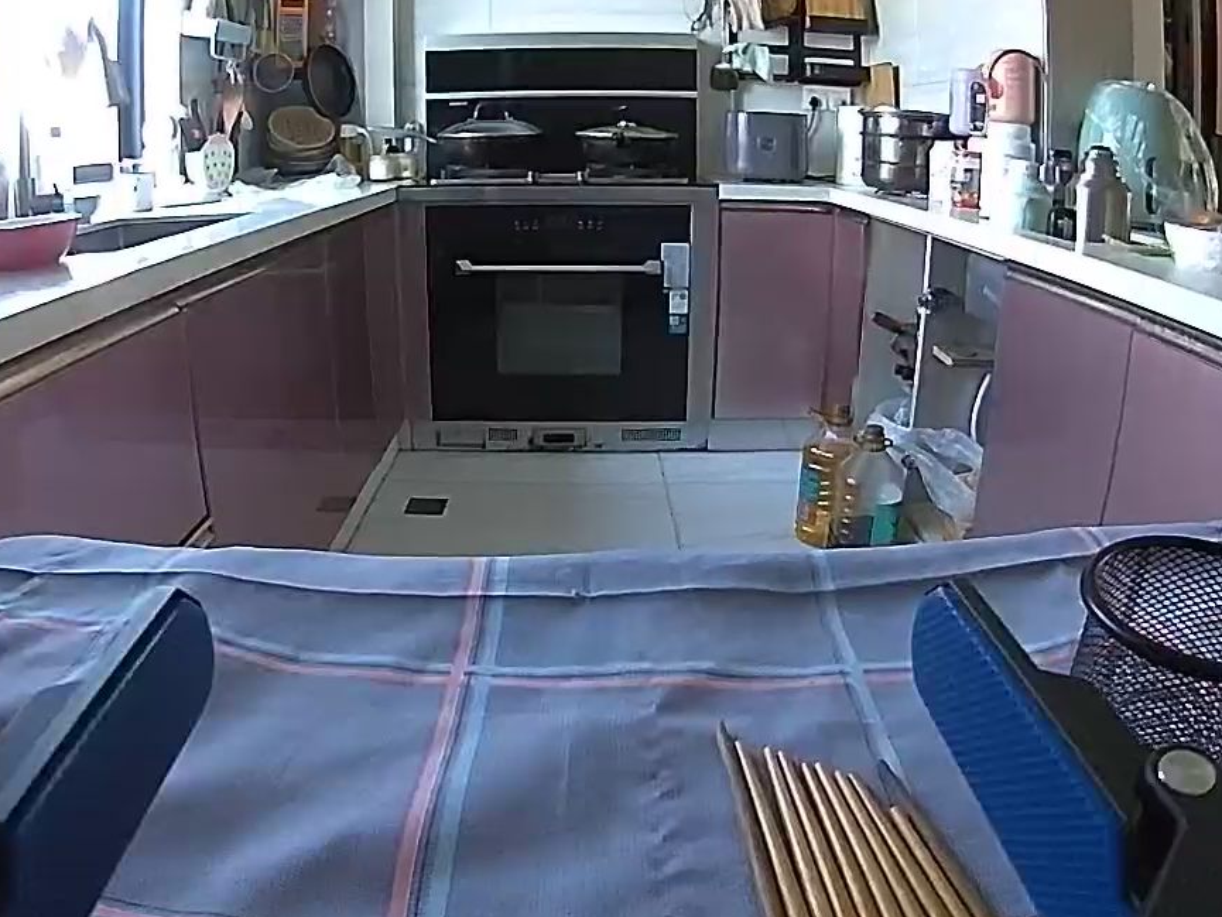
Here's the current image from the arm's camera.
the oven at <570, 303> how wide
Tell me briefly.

I'd say 0.80 metres.

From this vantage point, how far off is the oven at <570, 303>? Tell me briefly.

2.43 metres or so.

